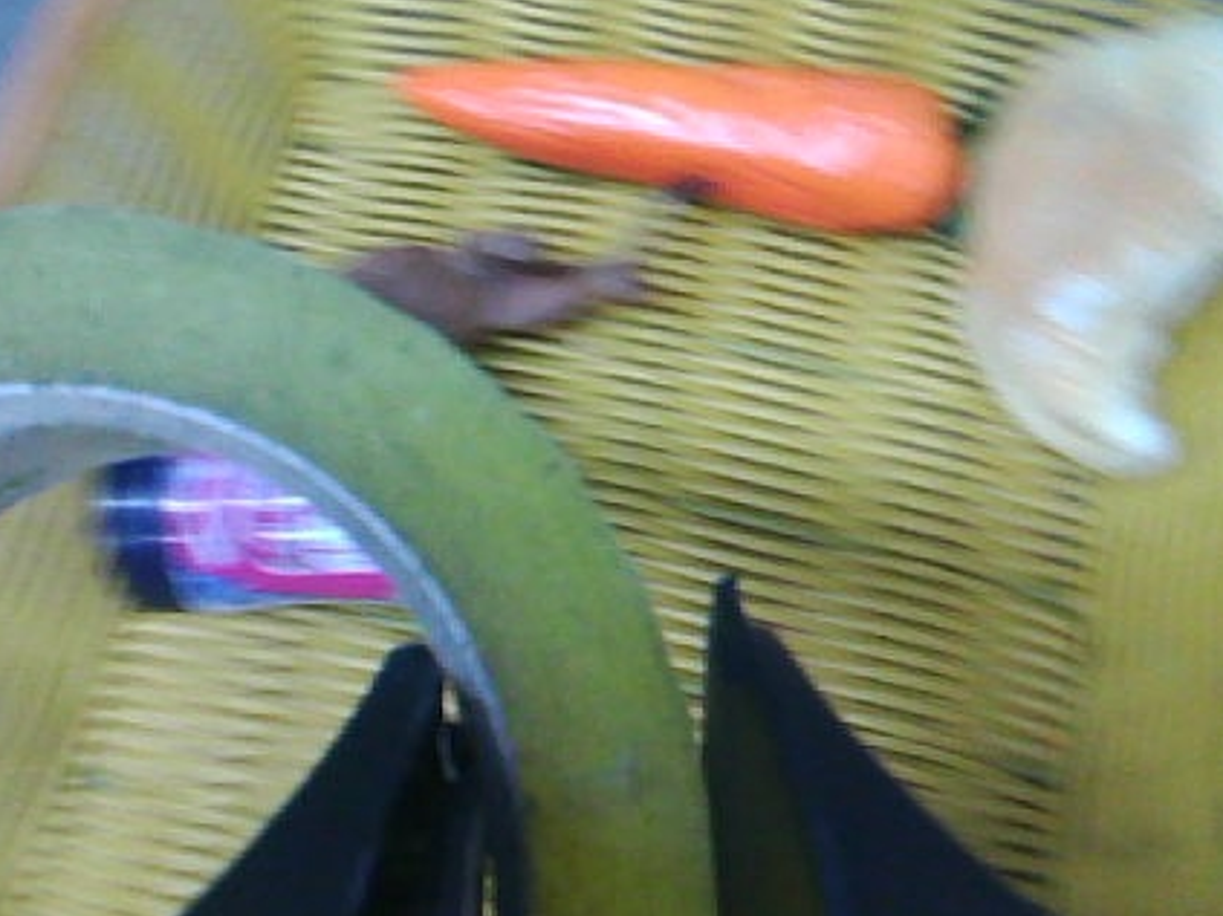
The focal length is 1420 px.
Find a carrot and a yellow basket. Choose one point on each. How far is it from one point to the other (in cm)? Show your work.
Carrot: pixel (837, 151), depth ≈ 35.0 cm
Yellow basket: pixel (1120, 677), depth ≈ 31.1 cm
Gap in the image plane ≈ 13.2 cm
Depth gap = 35.0 - 31.1 = 3.9 cm
Straight-line distance = √(gap in the image plane² + depth gap²) = √(13.2² + 3.9²) = 13.8 cm
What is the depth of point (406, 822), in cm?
8.6
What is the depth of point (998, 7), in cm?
34.6
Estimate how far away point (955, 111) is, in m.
0.35
